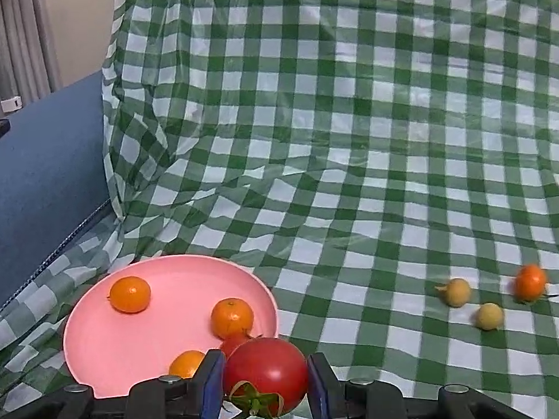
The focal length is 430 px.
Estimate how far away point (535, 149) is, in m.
0.569
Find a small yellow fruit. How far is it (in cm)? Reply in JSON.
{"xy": [458, 292], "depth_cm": 40.0}
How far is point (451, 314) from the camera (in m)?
0.402
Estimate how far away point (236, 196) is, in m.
0.565
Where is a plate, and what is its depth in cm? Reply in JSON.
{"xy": [113, 352], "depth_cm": 37.0}
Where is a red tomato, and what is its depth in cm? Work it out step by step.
Position in the image: (266, 377)
Endpoints: (233, 404), (298, 350)
Size in pixels = sqrt((298 - 233)^2 + (404 - 350)^2) = 85 px
True size: about 2.6 cm
Distance from the camera = focal length * true size / size in pixels = 430 * 2.6 / 85 = 13.2 cm
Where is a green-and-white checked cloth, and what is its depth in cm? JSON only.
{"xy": [358, 108], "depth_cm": 63.6}
